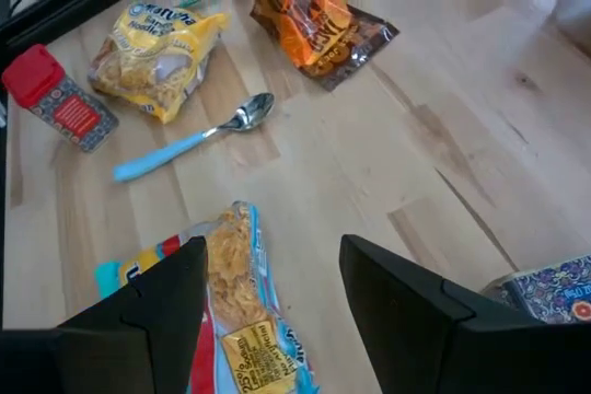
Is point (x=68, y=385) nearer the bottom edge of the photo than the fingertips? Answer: yes
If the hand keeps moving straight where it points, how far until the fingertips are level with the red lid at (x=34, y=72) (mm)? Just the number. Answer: 218
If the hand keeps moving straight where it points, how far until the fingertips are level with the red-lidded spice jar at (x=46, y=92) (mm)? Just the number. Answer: 207
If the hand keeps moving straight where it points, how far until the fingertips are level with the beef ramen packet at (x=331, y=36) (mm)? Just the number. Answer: 236
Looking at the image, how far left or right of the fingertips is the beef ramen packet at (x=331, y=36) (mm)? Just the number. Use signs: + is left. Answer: -61
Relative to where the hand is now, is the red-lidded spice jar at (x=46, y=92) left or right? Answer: left
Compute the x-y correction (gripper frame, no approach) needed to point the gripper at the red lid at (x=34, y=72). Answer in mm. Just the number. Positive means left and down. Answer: 190, -47
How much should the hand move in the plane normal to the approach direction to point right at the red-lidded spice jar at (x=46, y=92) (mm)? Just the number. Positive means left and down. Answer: 176, -32
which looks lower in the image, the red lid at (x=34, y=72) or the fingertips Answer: the fingertips
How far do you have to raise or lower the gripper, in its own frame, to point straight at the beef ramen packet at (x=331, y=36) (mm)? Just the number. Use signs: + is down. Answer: -76
